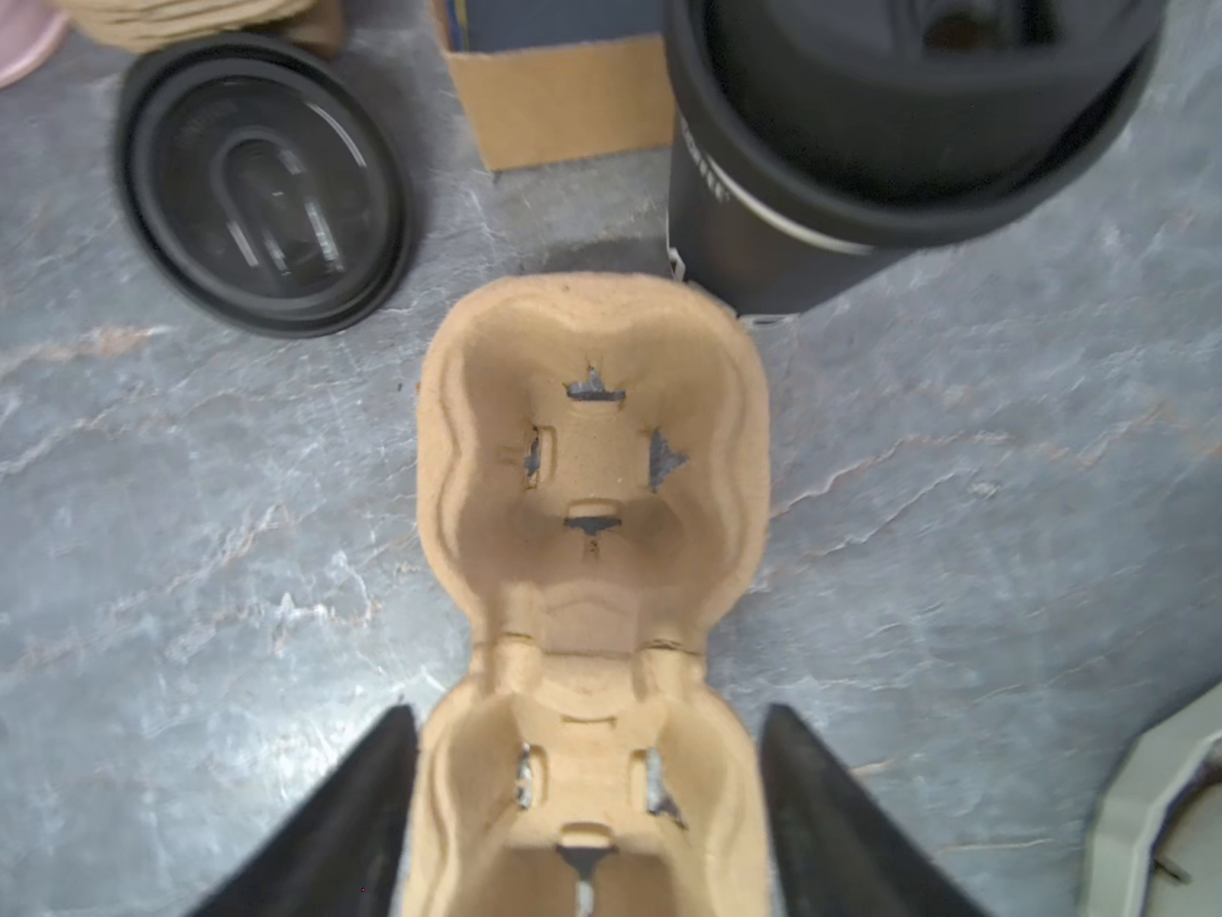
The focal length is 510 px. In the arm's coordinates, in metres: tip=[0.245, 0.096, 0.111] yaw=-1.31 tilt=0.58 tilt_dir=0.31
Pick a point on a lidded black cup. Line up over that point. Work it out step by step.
Lidded black cup: pixel (877, 118)
Spot straight below the gripper: (592, 650)
Offset right in the image ≈ 0.048 m
Offset up in the image ≈ 0.099 m
Image right, in the arm's axes = (cos(yaw), sin(yaw)) = (cos(-1.31), sin(-1.31)) = (0.258, -0.966)
Image up, in the arm's axes = (-sin(yaw), cos(yaw)) = (0.966, 0.258)
Move = offset right × image right + offset up × image up = 0.048 × (0.258, -0.966) + 0.099 × (0.966, 0.258) = (0.108, -0.021) m
New position = tip + move = (0.245, 0.096) + (0.108, -0.021) = (0.353, 0.075) m
Length of the move = √(0.108² + (-0.021)²) = 0.110 m
Lined up to begin with (within 0.02 m)? 0.110 ≥ 0.02, so no
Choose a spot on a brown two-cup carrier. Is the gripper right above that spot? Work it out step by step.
Brown two-cup carrier: pixel (592, 477)
Spot straight below the gripper: (592, 650)
Offset right in the image ≈ -0.001 m
Offset up in the image ≈ 0.051 m
Image right, in the arm's axes = (cos(yaw), sin(yaw)) = (cos(-1.31), sin(-1.31)) = (0.258, -0.966)
Image up, in the arm's axes = (-sin(yaw), cos(yaw)) = (0.966, 0.258)
Move = offset right × image right + offset up × image up = -0.001 × (0.258, -0.966) + 0.051 × (0.966, 0.258) = (0.049, 0.014) m
New position = tip + move = (0.245, 0.096) + (0.049, 0.014) = (0.294, 0.110) m
Length of the move = √(0.049² + 0.014²) = 0.051 m
Lined up (within 0.02 m)? 0.051 ≥ 0.02, so no
